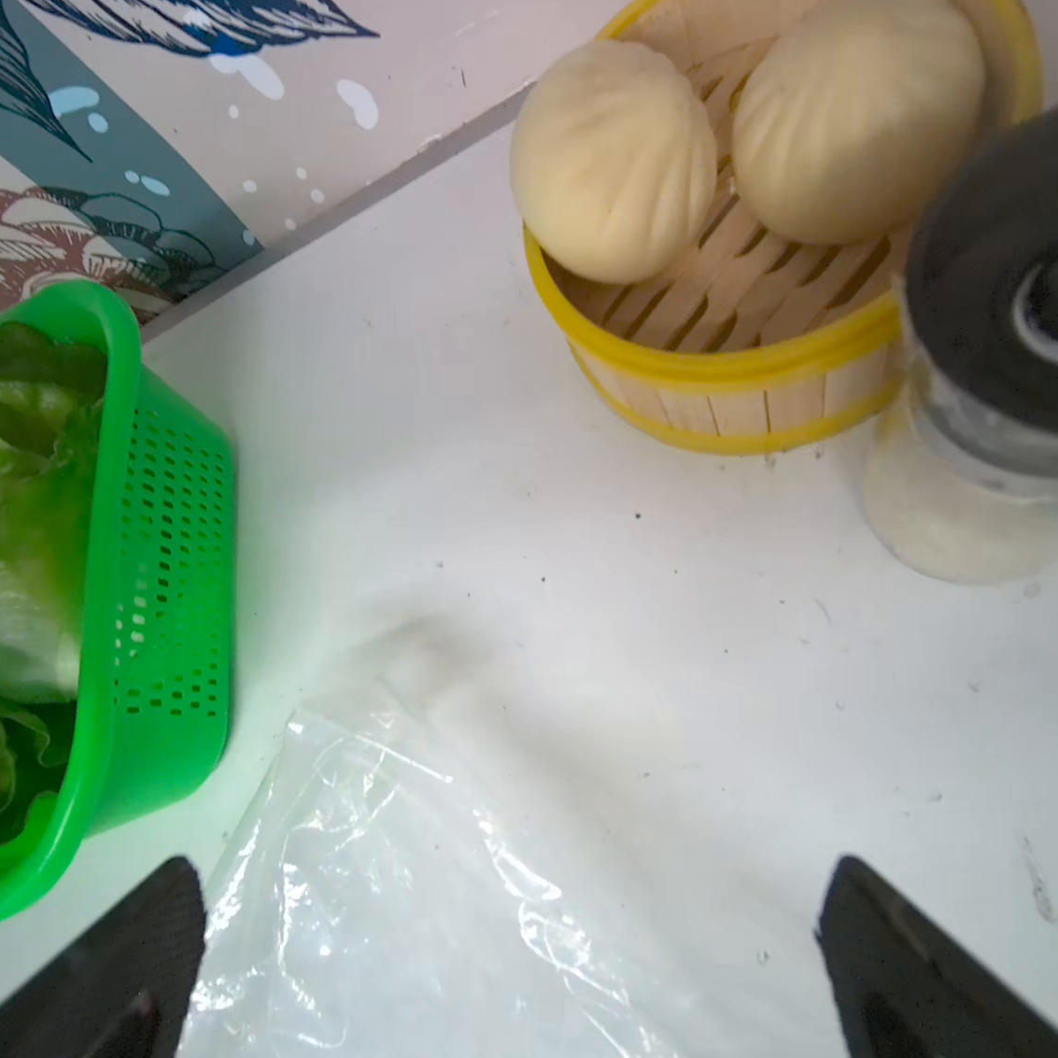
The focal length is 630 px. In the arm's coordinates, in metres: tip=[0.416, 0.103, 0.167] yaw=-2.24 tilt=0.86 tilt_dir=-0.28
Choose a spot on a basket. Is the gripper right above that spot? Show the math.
Basket: pixel (152, 713)
Going straight down, the gripper lands at: (683, 809)
Gap right in the image ≈ -0.213 m
Gap up in the image ≈ 0.031 m
Image right, in the arm's axes = (cos(yaw), sin(yaw)) = (cos(-2.24), sin(-2.24)) = (-0.620, -0.784)
Image up, in the arm's axes = (-sin(yaw), cos(yaw)) = (0.784, -0.620)
Move = gap right × image right + gap up × image up = -0.213 × (-0.620, -0.784) + 0.031 × (0.784, -0.620) = (0.156, 0.148) m
New position = tip + move = (0.416, 0.103) + (0.156, 0.148) = (0.572, 0.251) m
Length of the move = √(0.156² + 0.148²) = 0.215 m
Lined up (within 0.02 m)? 0.215 ≥ 0.02, so no
